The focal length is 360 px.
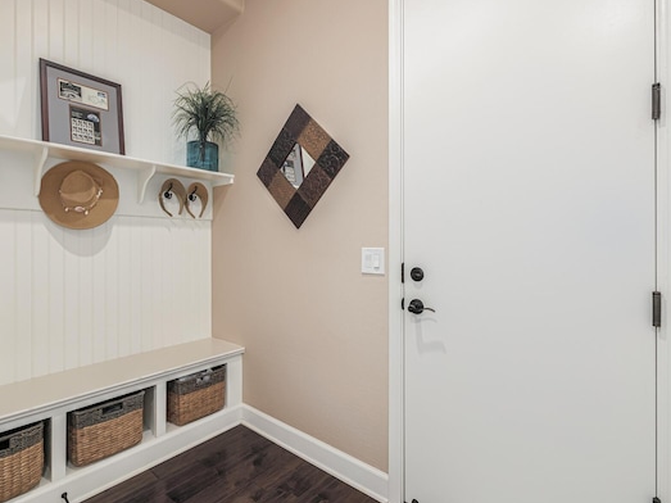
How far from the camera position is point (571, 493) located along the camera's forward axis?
51.2 inches

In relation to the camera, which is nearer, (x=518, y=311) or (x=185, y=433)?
(x=518, y=311)

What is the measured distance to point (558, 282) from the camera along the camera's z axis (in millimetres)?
1311

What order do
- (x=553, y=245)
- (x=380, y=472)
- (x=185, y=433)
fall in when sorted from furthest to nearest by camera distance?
(x=185, y=433) > (x=380, y=472) > (x=553, y=245)

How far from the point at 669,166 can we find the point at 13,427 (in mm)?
2608

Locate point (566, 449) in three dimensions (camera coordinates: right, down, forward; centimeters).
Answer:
(81, 70, 131)

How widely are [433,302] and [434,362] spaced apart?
26 centimetres

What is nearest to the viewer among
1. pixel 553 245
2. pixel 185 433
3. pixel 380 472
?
pixel 553 245

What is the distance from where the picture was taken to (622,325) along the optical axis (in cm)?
121

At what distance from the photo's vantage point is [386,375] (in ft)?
5.65

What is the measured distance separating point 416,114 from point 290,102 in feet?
2.77

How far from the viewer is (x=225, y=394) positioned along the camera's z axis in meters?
2.33

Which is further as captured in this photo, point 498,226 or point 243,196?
point 243,196

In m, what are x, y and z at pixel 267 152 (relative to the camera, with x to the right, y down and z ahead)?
(-0.43, -0.63, 2.23)

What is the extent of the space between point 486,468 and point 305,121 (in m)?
1.85

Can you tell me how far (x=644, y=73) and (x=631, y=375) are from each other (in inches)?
37.3

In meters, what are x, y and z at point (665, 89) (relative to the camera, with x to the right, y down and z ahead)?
(0.99, -0.49, 1.12)

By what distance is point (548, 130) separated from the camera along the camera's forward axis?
4.30ft

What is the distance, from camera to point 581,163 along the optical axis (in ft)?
4.13

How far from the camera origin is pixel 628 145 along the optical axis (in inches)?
46.6

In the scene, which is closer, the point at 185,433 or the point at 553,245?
the point at 553,245

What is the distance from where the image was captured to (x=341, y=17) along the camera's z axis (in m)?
1.85

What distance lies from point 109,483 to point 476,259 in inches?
80.8
